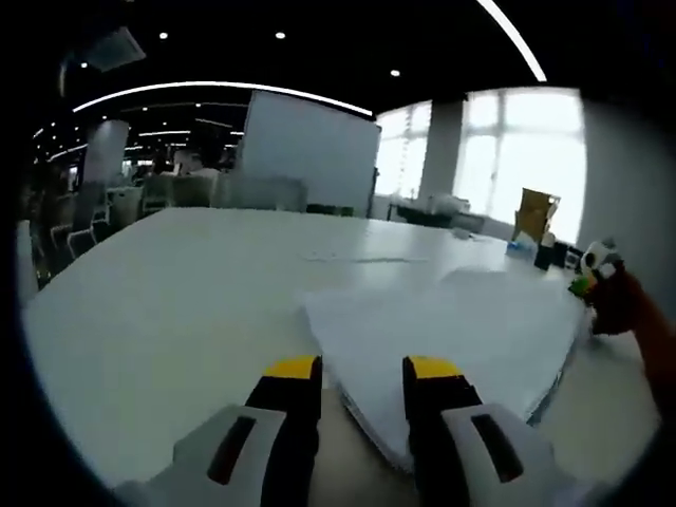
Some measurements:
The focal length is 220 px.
measured depth of pixel (264, 364) ... 0.138 m
pixel (218, 277) distance from lens ... 0.245 m
closer one (pixel (329, 166), pixel (468, 196)) ... Pixel (329, 166)
foreground pick, pixel (194, 211) vs pixel (318, 203) ... Pixel (194, 211)
camera-to-pixel (529, 324) distance ... 0.247 m
